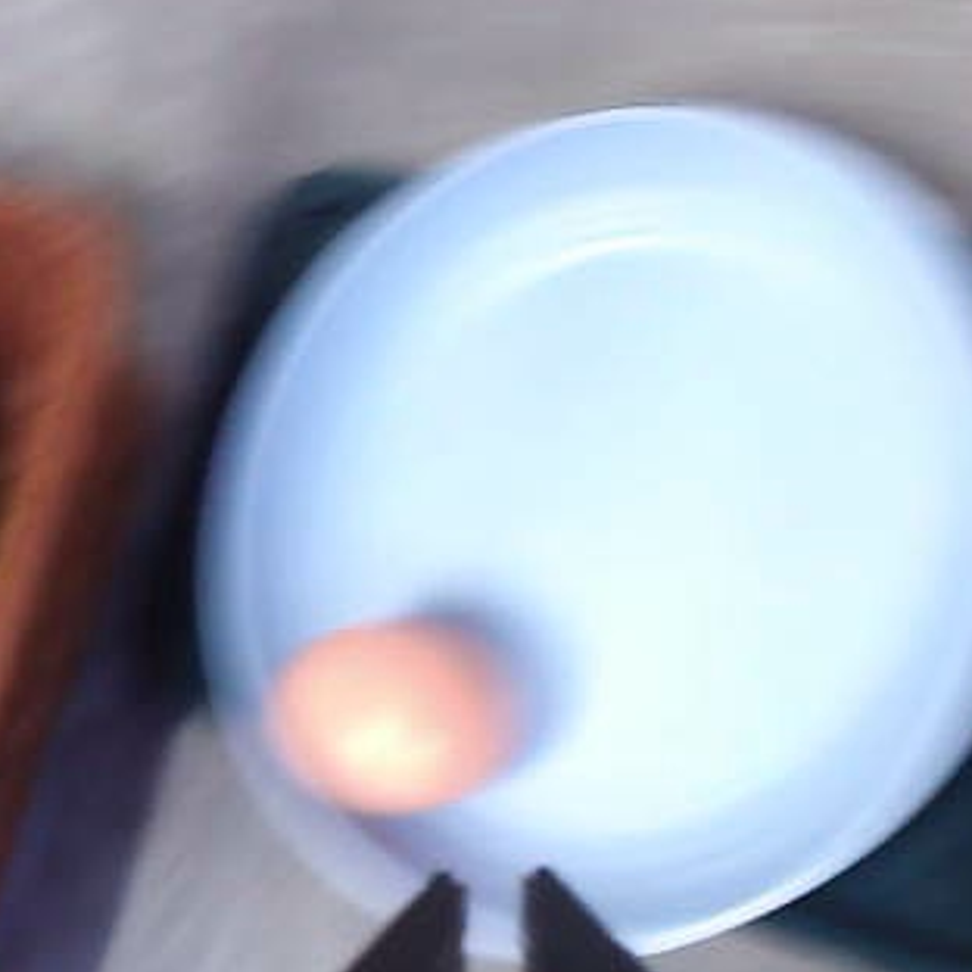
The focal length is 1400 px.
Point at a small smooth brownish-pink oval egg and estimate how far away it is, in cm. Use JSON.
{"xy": [387, 718], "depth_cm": 31.4}
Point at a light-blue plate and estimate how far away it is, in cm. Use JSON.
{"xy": [658, 394], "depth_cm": 34.2}
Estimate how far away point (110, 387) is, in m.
0.394
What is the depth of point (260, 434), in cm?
37.0
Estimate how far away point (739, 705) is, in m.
0.319
